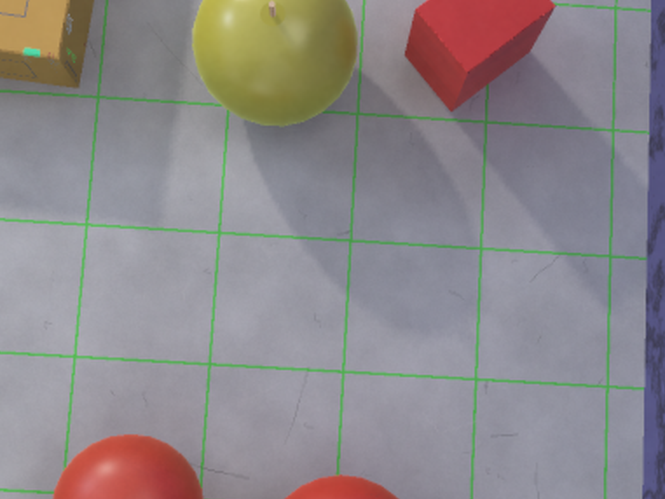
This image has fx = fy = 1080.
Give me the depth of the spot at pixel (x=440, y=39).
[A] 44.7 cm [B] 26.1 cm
[A] 44.7 cm
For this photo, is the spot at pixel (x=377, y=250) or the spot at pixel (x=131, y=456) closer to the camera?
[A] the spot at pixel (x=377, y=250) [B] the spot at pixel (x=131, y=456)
[B] the spot at pixel (x=131, y=456)
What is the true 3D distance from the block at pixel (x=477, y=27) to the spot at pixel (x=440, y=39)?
1.6 cm
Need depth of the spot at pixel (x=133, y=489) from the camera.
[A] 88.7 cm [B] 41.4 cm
[B] 41.4 cm
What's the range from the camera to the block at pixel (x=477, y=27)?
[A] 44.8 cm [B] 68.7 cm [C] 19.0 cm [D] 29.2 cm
[A] 44.8 cm
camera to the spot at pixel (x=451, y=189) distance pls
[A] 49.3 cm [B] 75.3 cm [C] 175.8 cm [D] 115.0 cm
[A] 49.3 cm
